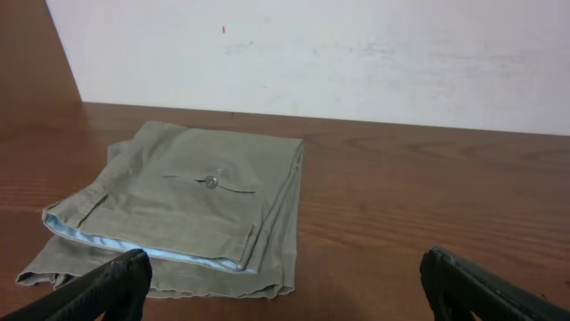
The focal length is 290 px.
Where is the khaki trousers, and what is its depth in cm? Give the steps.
Location: (192, 201)
Opposite edges: (61, 200), (297, 223)
Apparent size = √((297 - 61)² + (223 - 200)²) = 237 px
Actual size ≈ 25.5 cm
Distance from the camera = focal length · actual size / apparent size = 290 · 25.5 / 237 = 31.2 cm
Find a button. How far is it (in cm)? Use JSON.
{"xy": [211, 182], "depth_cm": 36.7}
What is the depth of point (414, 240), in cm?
32.7
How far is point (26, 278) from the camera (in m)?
0.27
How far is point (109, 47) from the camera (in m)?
0.57
